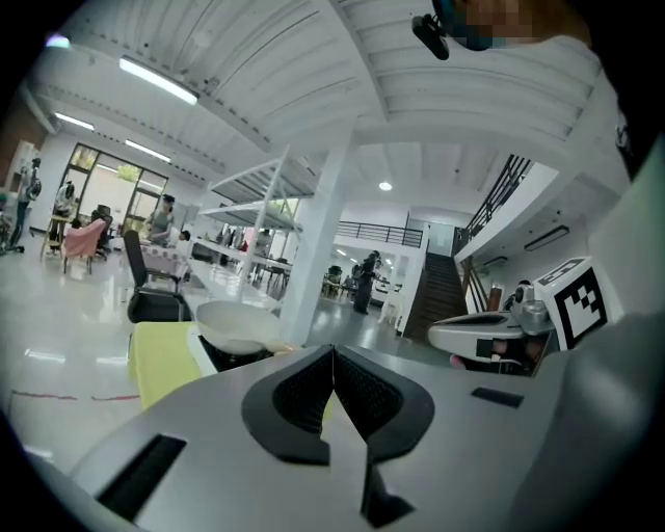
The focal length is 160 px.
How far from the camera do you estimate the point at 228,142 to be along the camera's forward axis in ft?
7.305

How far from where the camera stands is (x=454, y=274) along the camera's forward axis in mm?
4199

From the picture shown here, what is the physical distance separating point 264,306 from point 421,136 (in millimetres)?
2290

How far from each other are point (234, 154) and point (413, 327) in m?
5.024

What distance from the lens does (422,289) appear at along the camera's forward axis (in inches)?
103.34

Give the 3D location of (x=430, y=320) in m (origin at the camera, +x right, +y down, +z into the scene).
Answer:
(2.261, 1.213, 3.125)

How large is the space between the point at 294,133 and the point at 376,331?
11.554 ft

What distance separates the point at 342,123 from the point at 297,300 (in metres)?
2.056

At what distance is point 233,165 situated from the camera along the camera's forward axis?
120.55 inches

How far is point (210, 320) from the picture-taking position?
0.468 metres

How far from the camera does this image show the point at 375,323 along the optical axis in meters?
3.158

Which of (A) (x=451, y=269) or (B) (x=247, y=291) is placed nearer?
(B) (x=247, y=291)

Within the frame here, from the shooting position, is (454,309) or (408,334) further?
(454,309)

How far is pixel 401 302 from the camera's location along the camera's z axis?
10.343 feet

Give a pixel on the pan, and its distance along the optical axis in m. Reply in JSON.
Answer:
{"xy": [237, 325], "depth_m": 0.559}

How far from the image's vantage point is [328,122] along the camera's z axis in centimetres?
159.2

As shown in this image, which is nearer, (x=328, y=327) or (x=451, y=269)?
(x=328, y=327)

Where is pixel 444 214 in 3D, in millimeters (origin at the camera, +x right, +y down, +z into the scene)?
(4883, -2278, 5756)
